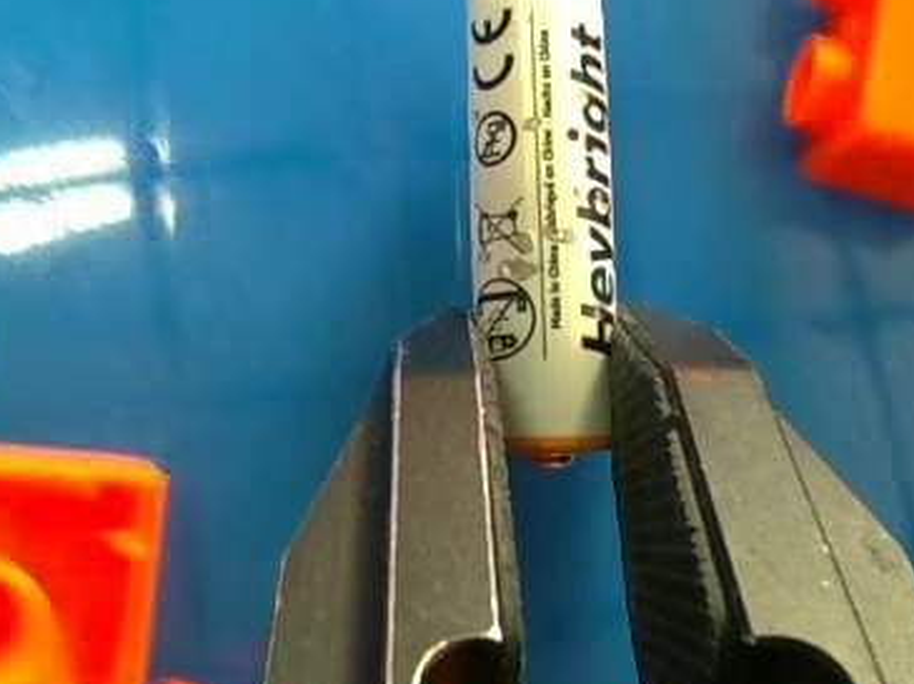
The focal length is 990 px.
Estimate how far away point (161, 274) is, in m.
0.12
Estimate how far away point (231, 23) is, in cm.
12.7
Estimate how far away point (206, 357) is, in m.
0.12
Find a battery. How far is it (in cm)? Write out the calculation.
Pixel: (542, 191)
Edges: (472, 212), (612, 207)
Size in the image = sqrt((612 - 472)**2 + (212 - 207)**2) = 140 px
Physical size ~ 1.4 cm
Depth = focal length * physical size / size in the image = 990 * 1.4 / 140 = 9.9 cm
